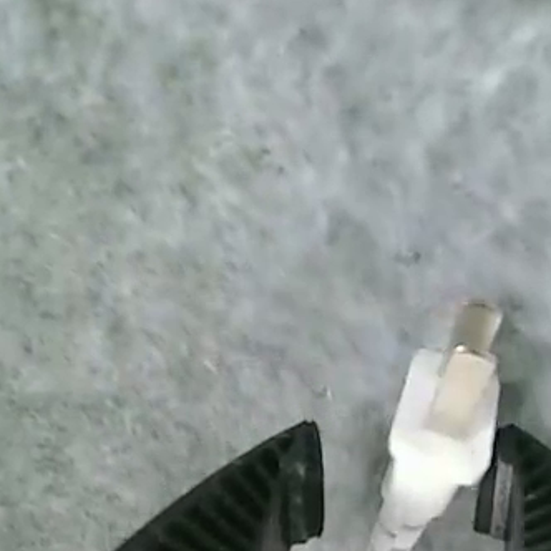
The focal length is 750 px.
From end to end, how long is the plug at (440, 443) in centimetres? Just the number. 3.6
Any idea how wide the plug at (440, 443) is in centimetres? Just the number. 1.5
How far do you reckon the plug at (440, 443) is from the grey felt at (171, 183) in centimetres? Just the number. 5.9
